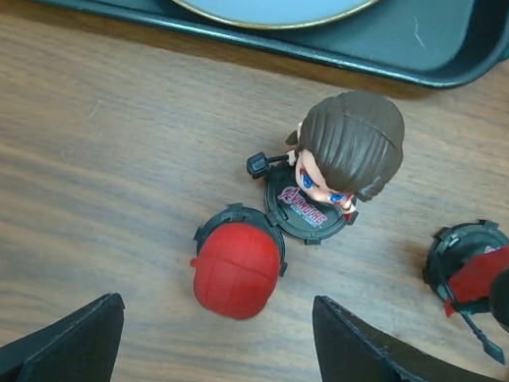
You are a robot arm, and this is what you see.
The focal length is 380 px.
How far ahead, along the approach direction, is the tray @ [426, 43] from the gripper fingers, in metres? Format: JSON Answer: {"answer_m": 0.152}
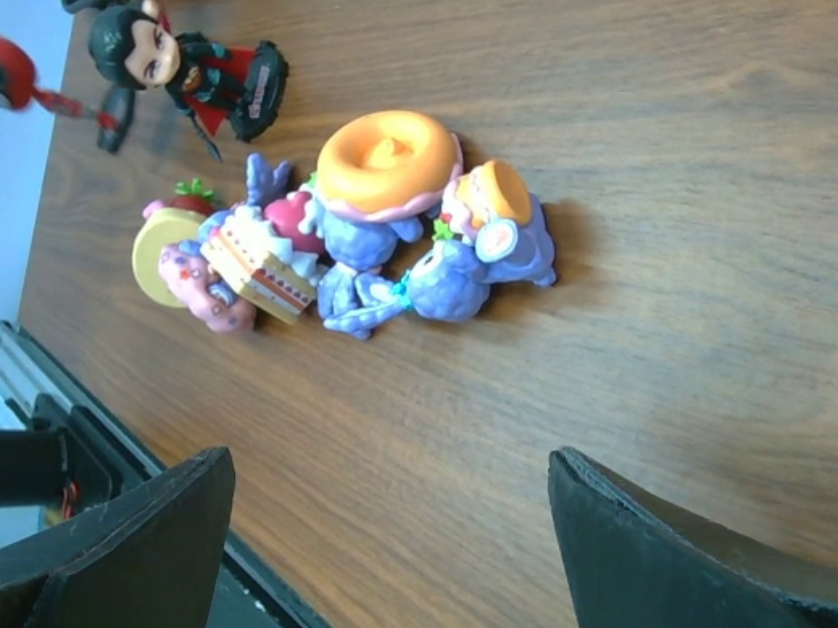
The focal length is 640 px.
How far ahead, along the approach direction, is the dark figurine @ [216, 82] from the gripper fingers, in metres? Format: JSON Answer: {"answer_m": 0.281}
